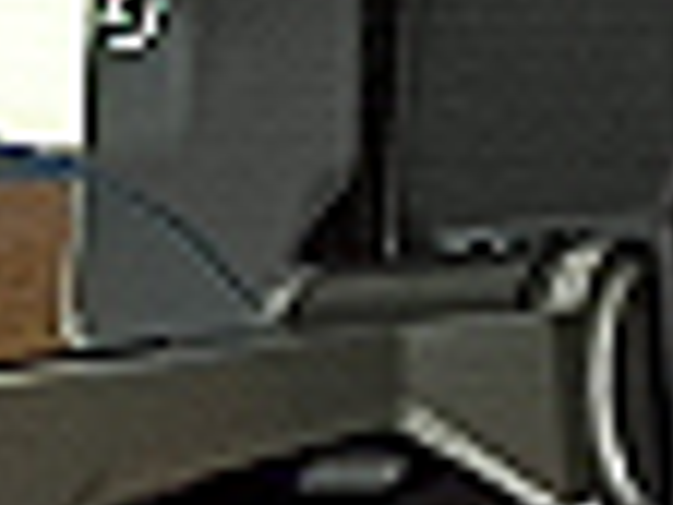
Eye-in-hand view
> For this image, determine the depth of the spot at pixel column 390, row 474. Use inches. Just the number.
14.4
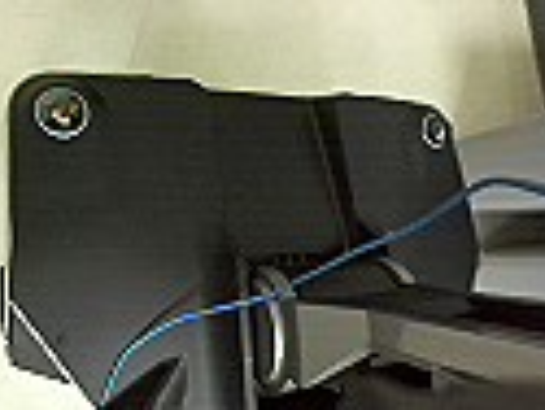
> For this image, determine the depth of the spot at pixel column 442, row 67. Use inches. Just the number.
44.1
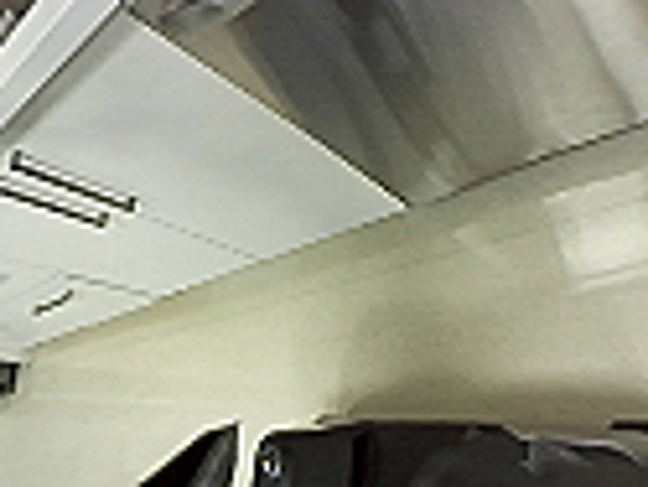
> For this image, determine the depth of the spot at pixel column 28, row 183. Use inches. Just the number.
34.9
